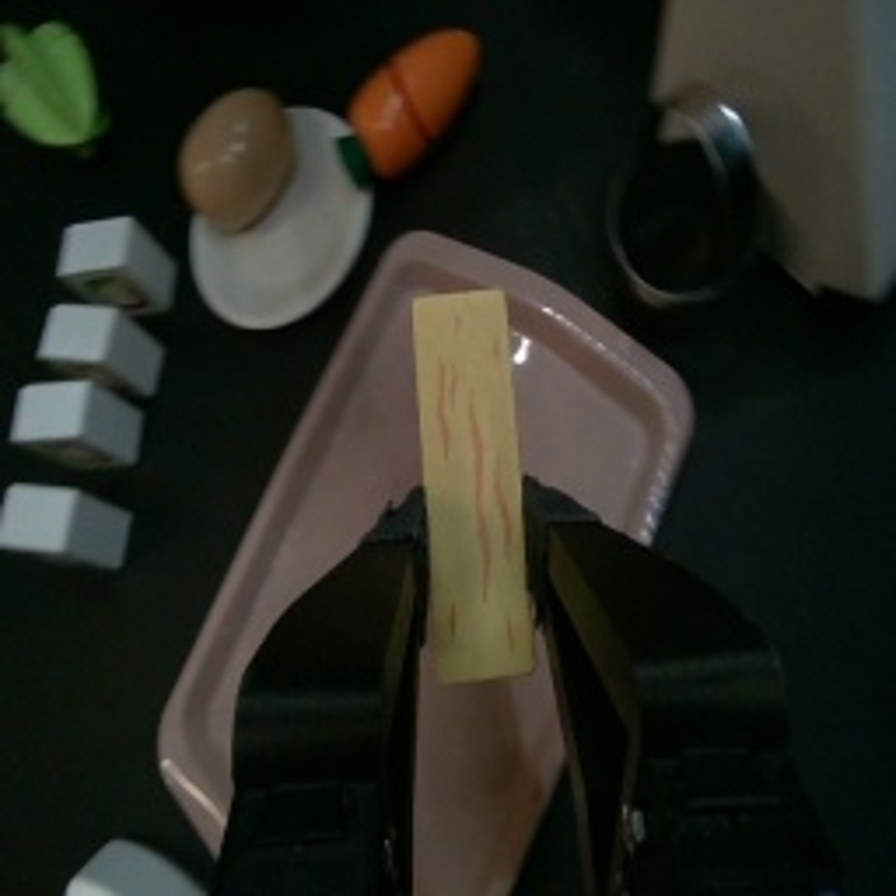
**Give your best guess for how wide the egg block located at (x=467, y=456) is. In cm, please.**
2.2 cm

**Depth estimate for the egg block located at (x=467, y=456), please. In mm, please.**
129 mm

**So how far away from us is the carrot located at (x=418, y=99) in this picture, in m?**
0.264 m

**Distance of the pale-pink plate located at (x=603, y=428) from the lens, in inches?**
9.2 in

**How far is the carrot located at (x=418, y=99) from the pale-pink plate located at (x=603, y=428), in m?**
0.148 m

